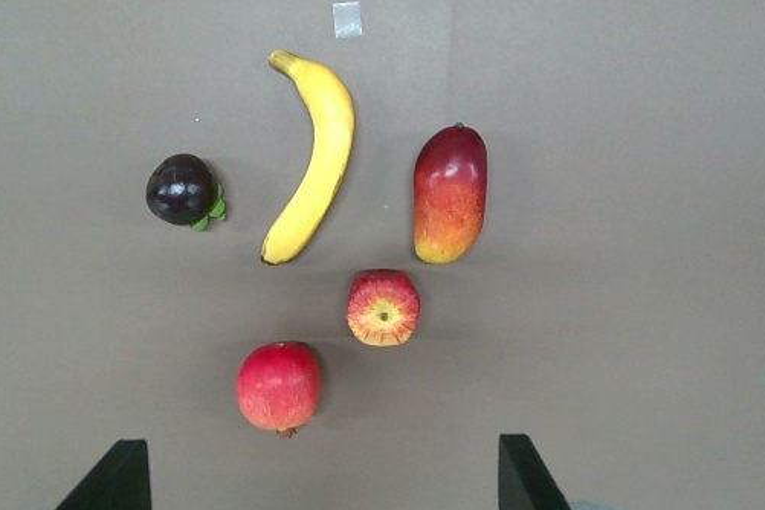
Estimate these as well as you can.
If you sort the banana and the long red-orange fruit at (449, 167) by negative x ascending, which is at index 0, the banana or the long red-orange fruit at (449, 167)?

The long red-orange fruit.

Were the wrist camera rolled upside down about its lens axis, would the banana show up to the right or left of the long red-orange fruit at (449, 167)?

Right.

